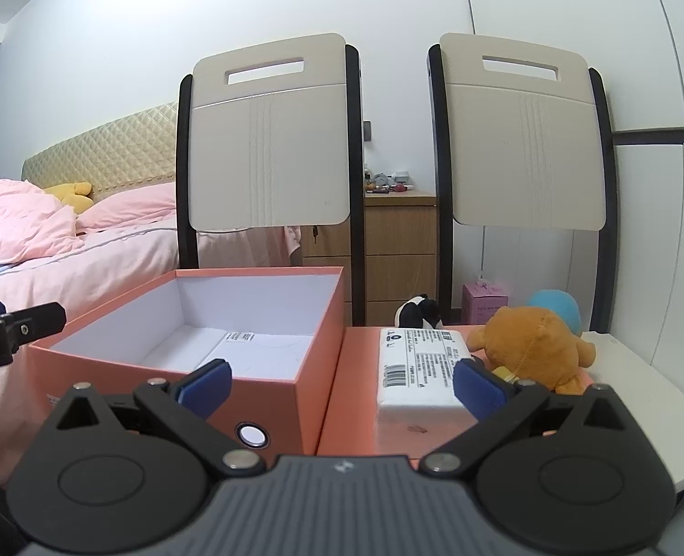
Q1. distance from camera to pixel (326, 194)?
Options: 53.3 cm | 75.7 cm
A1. 53.3 cm

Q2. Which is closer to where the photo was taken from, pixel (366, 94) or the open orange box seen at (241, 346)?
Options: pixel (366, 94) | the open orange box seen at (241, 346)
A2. the open orange box seen at (241, 346)

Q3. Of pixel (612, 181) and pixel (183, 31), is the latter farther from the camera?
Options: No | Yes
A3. Yes

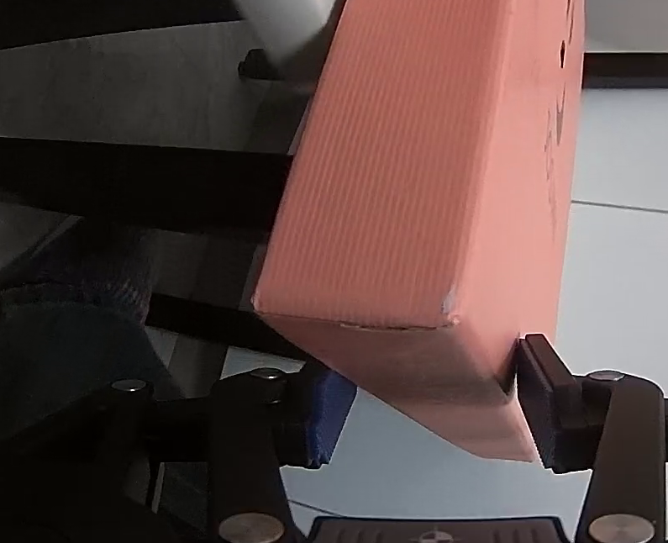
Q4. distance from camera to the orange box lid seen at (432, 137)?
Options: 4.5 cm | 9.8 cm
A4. 9.8 cm

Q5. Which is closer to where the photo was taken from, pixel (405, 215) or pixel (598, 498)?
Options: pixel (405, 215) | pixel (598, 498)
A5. pixel (598, 498)

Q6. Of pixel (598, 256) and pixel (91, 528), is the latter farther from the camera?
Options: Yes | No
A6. No

